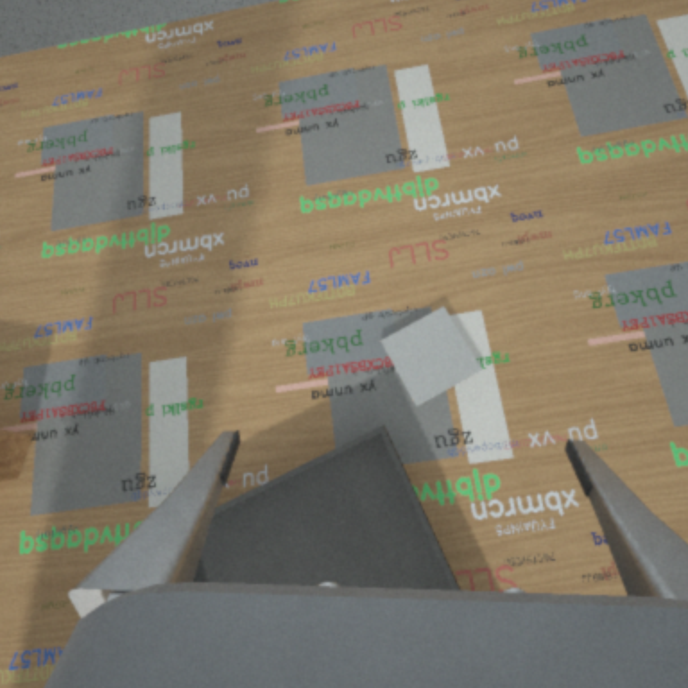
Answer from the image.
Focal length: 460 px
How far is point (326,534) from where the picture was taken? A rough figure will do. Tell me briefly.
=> Roughly 11 in.
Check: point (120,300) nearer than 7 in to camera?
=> No
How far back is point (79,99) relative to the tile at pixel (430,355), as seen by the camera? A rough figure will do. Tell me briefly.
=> 3 in behind.
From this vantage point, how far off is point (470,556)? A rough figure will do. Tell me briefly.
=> Approximately 11 in.
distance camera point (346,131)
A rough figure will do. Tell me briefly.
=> Roughly 13 in.
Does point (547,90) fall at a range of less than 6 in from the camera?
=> No
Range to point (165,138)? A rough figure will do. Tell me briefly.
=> I'd say 14 in.
